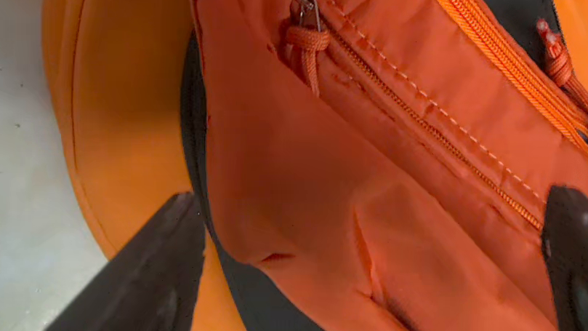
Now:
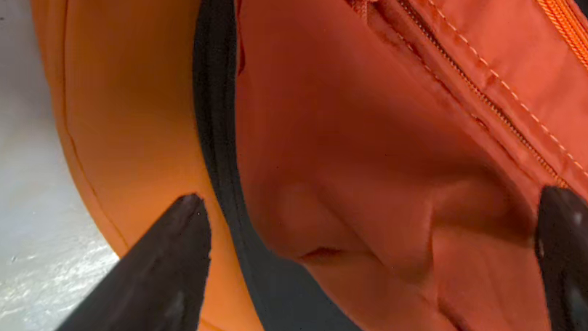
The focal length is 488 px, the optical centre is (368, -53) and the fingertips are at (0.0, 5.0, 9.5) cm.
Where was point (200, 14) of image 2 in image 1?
[184, 69]
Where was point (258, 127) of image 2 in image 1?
[222, 160]
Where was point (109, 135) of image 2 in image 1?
[112, 175]
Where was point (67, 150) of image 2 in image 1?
[78, 192]
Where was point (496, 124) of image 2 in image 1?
[437, 146]
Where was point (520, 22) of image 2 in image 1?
[454, 56]
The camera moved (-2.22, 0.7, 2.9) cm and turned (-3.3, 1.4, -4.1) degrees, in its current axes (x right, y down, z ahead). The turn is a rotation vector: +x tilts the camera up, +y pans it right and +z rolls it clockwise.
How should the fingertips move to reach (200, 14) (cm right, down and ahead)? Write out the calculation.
Same point in image 1: (184, 69)
Lens distortion: small
Without the rotation = (184, 69) rotated by (3.3, -1.4, 4.1) degrees = (165, 27)
Disparity in x = 165 - 200 = -35 px
Pixels from centre = 165 - 368 = -203 px
Depth = (focal length · move right - pixels from centre · move ahead) / disparity = (488 · (-2.22) - (-203) · 2.9) / (-35) = (-1083.36 - (-588.7)) / (-35) = -494.66 / (-35) = 14.1 cm
Right of the camera = (x - centre x) · depth / focal length = (200 - 368) · 14.1 / 488 = -4.9 cm
Down from the camera = (y - centre y) · depth / focal length = (14 - (-53)) · 14.1 / 488 = 1.9 cm
Offset = (right, down, depth) - fingertips = (-4.9, 1.9, 14.1) - (0.0, 5.0, 9.5) = (-4.9, -3.1, 4.6) cm
Between the fingers? no
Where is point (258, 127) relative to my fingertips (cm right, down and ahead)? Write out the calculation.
Same point in image 1: (222, 160)
Lens distortion: small
Without the rotation = (222, 160) rotated by (3.3, -1.4, 4.1) degrees = (199, 118)
Disparity in x = 199 - 258 = -59 px
Pixels from centre = 199 - 368 = -169 px
Depth = (focal length · move right - pixels from centre · move ahead) / disparity = (488 · (-2.22) - (-169) · 2.9) / (-59) = (-1083.36 - (-490.1)) / (-59) = -593.26 / (-59) = 10.1 cm
Right of the camera ≈ -2.3 cm
Down from the camera ≈ 3.5 cm
Offset = (right, down, depth) - fingertips = (-2.3, 3.5, 10.1) - (0.0, 5.0, 9.5) = (-2.3, -1.5, 0.6) cm
Between the fingers? maybe
